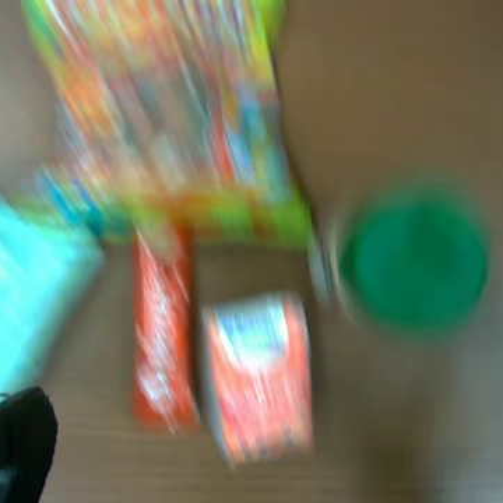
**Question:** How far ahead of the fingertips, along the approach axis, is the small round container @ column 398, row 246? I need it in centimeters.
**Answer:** 10.1 cm.

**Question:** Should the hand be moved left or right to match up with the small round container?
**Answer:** Right.

